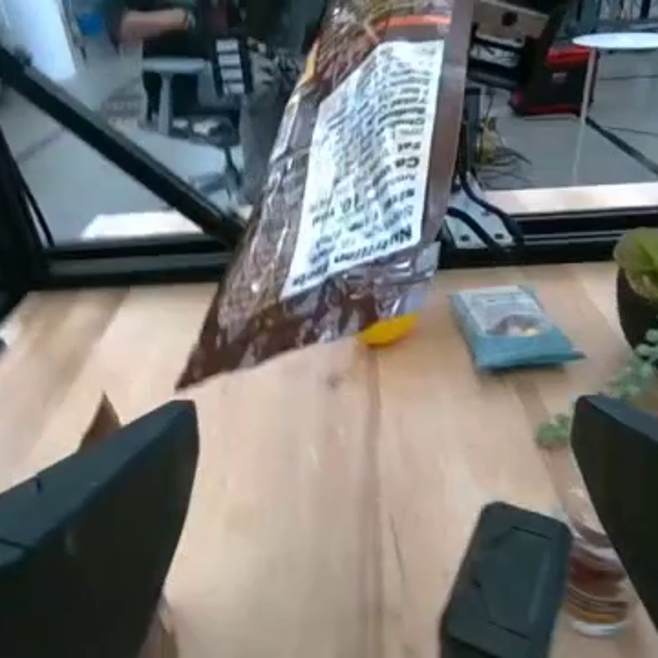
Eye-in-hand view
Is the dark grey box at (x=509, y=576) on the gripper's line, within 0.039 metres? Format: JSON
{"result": false}

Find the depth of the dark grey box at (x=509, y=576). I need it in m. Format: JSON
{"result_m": 0.18}

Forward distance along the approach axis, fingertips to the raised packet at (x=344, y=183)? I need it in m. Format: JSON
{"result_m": 0.03}

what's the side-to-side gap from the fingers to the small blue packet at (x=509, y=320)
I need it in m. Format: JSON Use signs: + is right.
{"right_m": 0.11}

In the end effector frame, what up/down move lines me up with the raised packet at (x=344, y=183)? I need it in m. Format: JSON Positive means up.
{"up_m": 0.04}

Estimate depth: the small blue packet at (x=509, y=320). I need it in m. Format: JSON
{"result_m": 0.42}

